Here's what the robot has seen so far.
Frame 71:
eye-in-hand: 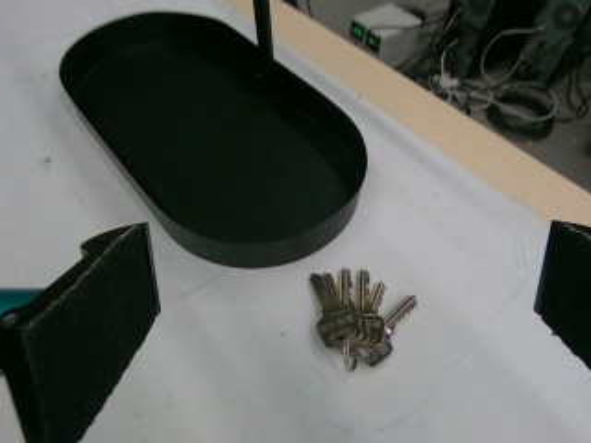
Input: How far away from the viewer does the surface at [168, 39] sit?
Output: roughly 0.399 m
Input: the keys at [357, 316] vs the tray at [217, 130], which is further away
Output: the tray
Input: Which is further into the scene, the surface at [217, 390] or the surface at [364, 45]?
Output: the surface at [364, 45]
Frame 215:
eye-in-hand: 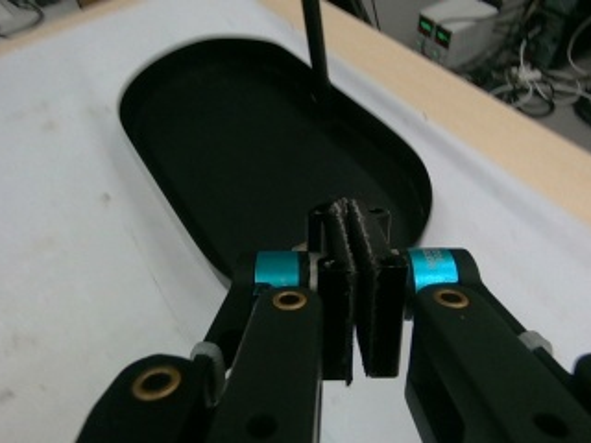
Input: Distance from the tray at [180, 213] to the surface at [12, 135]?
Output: roughly 0.222 m
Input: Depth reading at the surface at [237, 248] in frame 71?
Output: roughly 0.235 m
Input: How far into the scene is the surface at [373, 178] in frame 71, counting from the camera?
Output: roughly 0.304 m
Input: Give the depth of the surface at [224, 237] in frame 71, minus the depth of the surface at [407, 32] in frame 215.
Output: -1.355 m
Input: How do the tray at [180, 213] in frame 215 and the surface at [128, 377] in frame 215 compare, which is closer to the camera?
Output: the surface at [128, 377] in frame 215
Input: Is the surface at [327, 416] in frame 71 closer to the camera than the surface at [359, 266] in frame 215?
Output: nope
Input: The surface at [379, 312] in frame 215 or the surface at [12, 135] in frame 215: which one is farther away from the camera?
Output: the surface at [12, 135] in frame 215
